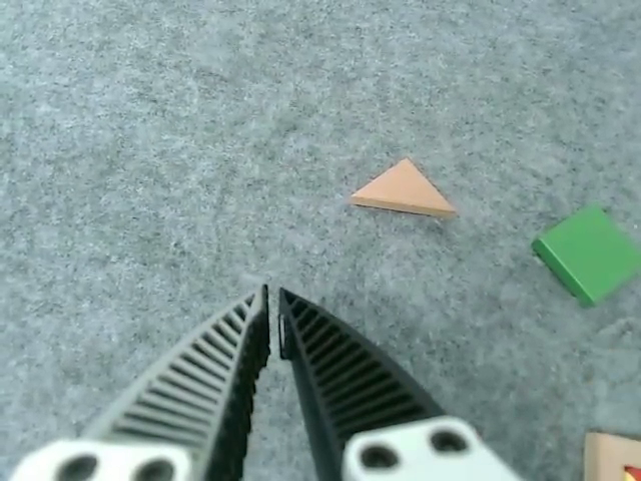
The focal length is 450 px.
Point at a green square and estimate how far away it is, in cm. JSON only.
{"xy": [590, 254], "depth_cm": 18.3}
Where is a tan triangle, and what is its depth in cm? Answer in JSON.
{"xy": [403, 191], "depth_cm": 19.4}
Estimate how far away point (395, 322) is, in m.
0.174
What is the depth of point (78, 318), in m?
0.172
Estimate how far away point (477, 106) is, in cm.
21.3
